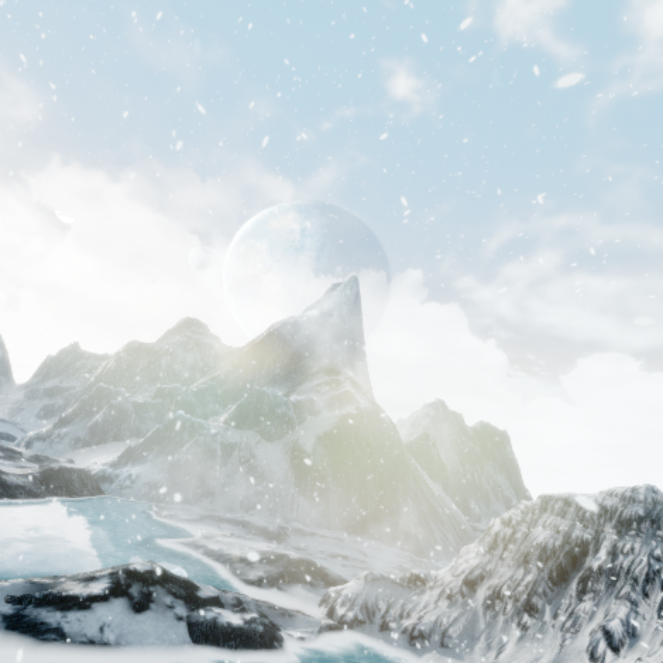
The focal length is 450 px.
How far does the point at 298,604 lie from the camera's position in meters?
12.0

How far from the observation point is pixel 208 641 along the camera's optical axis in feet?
25.7

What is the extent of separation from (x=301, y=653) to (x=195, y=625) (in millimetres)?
2461

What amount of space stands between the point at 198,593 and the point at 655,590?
10.3m

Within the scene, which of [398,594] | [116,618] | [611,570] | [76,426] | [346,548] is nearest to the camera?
[116,618]

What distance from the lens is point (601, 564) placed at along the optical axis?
37.0 feet

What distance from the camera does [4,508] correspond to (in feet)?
50.9

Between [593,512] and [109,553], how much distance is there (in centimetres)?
1441

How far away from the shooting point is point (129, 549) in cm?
1415

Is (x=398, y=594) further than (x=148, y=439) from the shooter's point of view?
No

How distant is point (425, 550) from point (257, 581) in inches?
835

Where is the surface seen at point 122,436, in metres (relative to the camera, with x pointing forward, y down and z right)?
(38.57, 9.72, -19.04)

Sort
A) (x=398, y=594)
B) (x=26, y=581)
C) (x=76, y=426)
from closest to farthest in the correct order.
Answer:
(x=26, y=581) → (x=398, y=594) → (x=76, y=426)

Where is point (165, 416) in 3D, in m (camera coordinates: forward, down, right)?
(44.86, 9.13, -17.34)

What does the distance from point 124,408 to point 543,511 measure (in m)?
37.4

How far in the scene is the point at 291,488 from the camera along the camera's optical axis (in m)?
31.3

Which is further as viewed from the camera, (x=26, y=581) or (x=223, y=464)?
(x=223, y=464)

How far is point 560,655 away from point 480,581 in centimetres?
266

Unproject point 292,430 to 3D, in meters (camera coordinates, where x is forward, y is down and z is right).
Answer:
(38.11, 8.85, -3.49)

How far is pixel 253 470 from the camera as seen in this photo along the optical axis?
105 ft

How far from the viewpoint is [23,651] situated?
610 cm

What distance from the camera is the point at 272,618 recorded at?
32.2ft

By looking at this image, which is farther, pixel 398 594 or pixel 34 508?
pixel 34 508
